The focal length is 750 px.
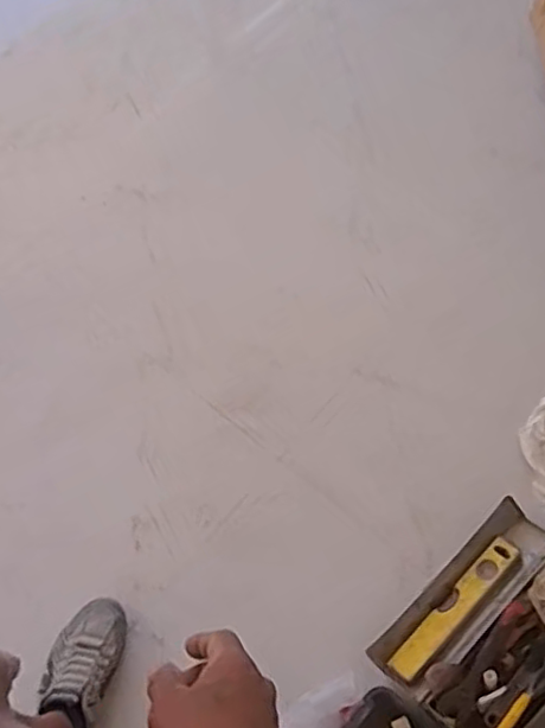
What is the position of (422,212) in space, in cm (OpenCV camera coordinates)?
(29.8, -29.2, 147.7)

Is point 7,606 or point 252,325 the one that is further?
point 252,325

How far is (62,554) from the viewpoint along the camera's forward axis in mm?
1253

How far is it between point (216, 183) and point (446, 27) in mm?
581

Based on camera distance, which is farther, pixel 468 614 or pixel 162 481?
pixel 162 481

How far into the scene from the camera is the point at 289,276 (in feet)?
4.715

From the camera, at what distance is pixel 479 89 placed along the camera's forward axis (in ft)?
5.124

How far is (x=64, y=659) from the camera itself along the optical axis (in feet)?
3.748

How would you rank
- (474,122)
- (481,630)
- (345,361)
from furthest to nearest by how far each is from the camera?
(474,122)
(345,361)
(481,630)

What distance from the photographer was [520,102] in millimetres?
1569

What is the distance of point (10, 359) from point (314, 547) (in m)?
0.622

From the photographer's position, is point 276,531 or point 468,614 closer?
point 468,614

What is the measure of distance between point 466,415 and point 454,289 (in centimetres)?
25.6

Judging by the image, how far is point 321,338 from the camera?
55.12 inches

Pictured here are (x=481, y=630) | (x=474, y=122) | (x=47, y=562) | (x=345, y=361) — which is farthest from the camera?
(x=474, y=122)

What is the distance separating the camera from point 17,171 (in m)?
1.559

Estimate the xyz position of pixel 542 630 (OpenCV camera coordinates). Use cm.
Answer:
(43.2, 42.6, 111.6)

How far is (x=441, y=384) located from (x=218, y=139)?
0.655 meters

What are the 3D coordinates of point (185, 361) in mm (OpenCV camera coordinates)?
(-152, -1, 1388)

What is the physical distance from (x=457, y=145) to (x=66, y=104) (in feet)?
2.556

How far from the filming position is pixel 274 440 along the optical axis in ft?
4.362

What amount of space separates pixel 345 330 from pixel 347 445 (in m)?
0.222

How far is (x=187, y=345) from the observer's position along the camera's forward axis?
4.573 feet
